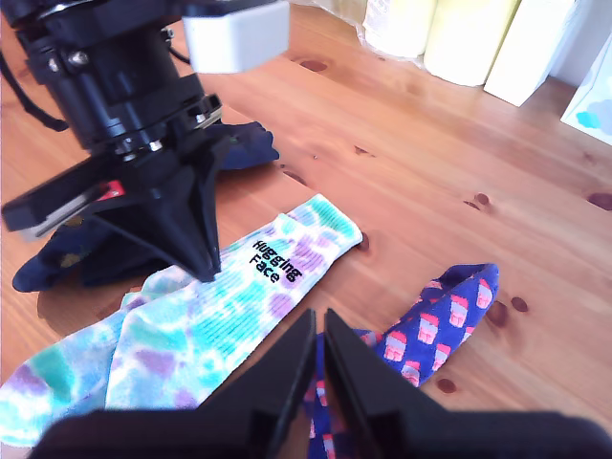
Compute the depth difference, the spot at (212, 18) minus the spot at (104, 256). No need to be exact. My estimate is -0.20 m.
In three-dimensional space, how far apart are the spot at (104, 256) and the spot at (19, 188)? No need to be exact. It comes to 0.15 m.
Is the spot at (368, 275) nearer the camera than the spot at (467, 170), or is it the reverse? The nearer one is the spot at (368, 275).
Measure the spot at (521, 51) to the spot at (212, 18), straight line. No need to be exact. Estimated: 0.50 m.
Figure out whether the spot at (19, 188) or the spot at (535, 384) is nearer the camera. the spot at (535, 384)
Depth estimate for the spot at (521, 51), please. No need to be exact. I'd estimate 0.54 m.
